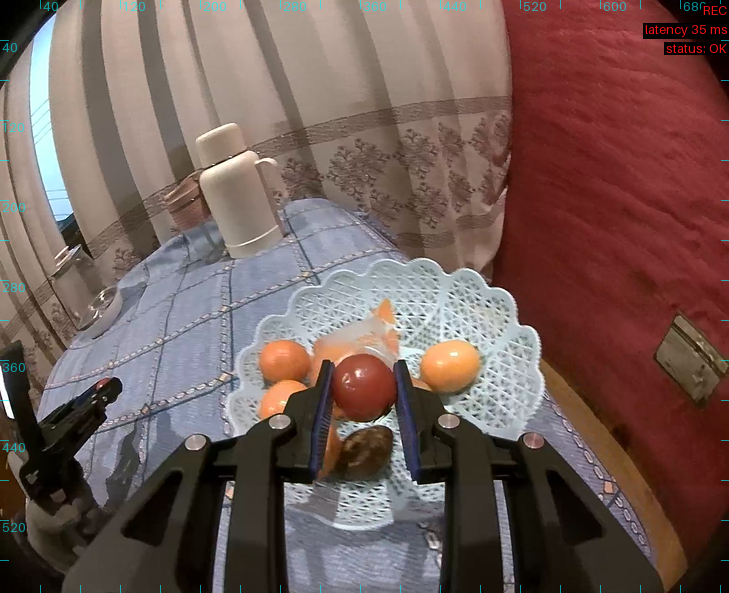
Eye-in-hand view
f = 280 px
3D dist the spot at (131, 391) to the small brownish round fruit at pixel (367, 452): 13 inches
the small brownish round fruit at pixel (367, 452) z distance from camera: 6 inches
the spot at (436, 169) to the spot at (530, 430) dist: 29 inches
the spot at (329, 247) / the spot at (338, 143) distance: 14 inches
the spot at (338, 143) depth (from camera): 24 inches
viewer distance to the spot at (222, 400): 9 inches
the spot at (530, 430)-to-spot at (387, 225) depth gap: 28 inches
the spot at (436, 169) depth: 29 inches
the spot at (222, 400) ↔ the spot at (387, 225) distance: 29 inches
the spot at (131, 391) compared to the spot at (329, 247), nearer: the spot at (131, 391)
